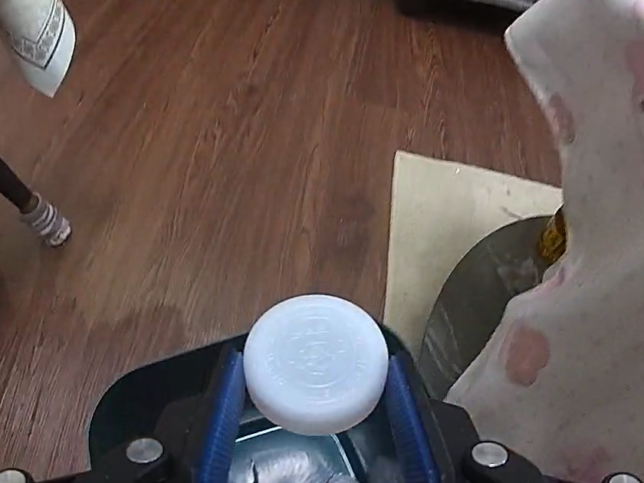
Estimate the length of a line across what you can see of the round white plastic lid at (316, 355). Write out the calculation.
True size: about 3.9 cm
Edges: (316, 294), (316, 435)
Size in pixels = 435 - 294 = 141 px
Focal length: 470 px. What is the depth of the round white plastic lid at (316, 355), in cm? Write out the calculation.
Depth = focal length * true size / size in pixels = 470 * 3.9 / 141 = 13.0 cm
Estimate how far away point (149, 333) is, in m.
0.587
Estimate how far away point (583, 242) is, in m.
0.213
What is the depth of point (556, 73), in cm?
21.2
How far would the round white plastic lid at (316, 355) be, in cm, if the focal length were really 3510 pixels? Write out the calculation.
Depth = focal length * true size / size in pixels = 3510 * 3.9 / 141 = 97.1 cm
